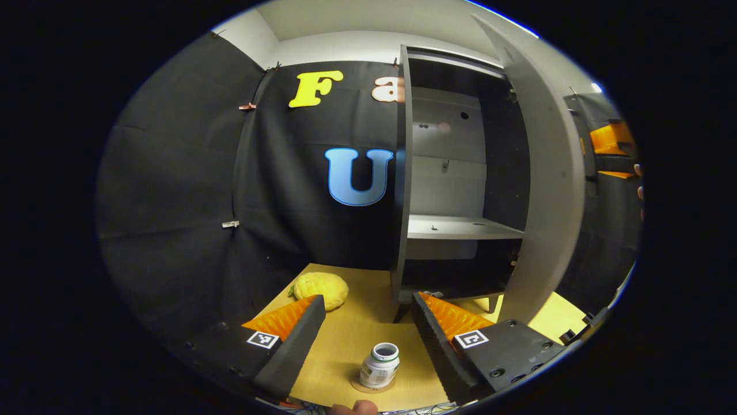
Tell me by how much point (442, 185) is farther from the camera than the dark cabinet seen at (403, 173). Answer in cm. Number only.

23.9

Distance of the dark cabinet seen at (403, 173) relative to point (220, 247) in cm? Number only.

87.6

So how far away from us is point (369, 275) in this picture in cm? Number only.

78.9

What's the distance between point (442, 185) and point (210, 217) in cm? Number only.

99.7

